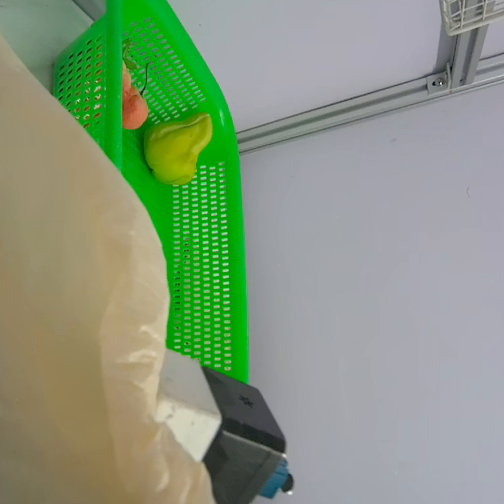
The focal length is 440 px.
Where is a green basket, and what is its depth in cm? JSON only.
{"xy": [195, 213], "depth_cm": 55.5}
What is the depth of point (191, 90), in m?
0.50
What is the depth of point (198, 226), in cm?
55.2
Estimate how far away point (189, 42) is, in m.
0.45
